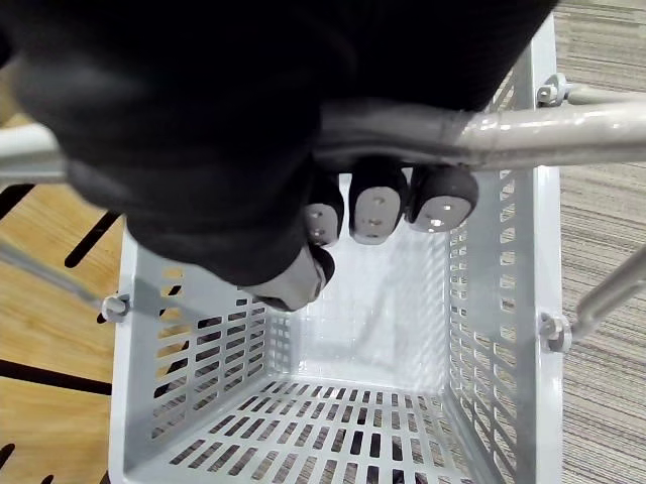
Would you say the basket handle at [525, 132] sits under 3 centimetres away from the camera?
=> No
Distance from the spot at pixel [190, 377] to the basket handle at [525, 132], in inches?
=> 12.3 inches
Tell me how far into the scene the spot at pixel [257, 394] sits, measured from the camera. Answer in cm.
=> 35.9 centimetres
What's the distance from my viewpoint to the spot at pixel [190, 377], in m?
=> 0.289 metres
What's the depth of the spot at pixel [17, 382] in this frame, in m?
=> 0.328 metres
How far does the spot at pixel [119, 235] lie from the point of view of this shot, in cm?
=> 39.8 centimetres
